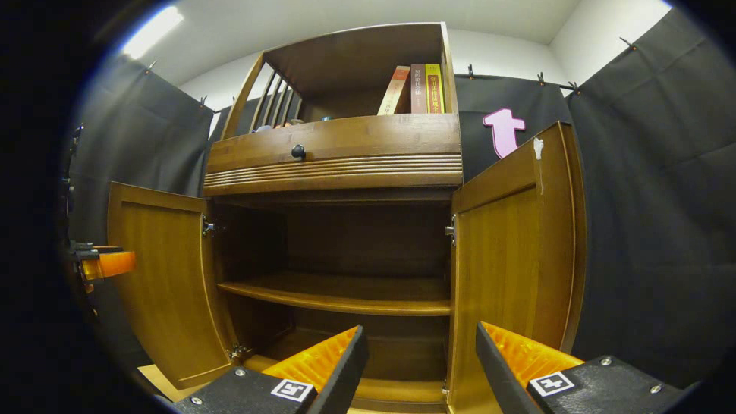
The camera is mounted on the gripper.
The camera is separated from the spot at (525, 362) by 7.1 centimeters.
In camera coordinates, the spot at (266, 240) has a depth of 76.5 centimeters.
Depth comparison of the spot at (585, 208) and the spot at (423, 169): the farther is the spot at (423, 169).
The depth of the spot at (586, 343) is 53.9 centimeters.
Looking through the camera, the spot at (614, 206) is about 57.6 centimeters away.
